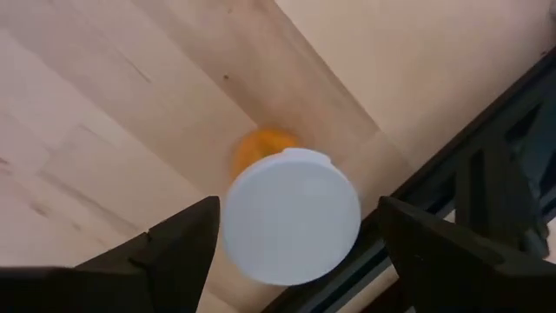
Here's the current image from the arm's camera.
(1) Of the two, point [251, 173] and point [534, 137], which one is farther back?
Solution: Point [534, 137].
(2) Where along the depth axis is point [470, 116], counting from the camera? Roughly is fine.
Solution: 154 millimetres.
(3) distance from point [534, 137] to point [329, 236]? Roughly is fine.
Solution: 128 millimetres.
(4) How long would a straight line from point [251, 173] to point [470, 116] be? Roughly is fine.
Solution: 141 millimetres.
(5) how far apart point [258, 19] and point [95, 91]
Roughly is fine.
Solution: 81 millimetres.
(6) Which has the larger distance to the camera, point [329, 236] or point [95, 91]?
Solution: Point [95, 91].
